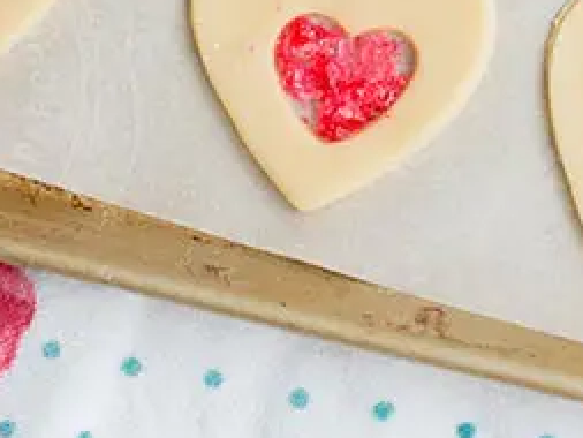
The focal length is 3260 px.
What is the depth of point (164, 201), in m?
0.795
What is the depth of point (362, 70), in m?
0.794
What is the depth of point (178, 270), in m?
0.789
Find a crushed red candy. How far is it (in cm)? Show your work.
Location: (342, 74)
Edges: (273, 58), (406, 86)
Size in the image = sqrt((406 - 273)^2 + (86 - 58)^2) = 136 px
Real size ≈ 3.3 cm
Distance = focal length * real size / size in the image = 3260 * 3.3 / 136 = 79.1 cm
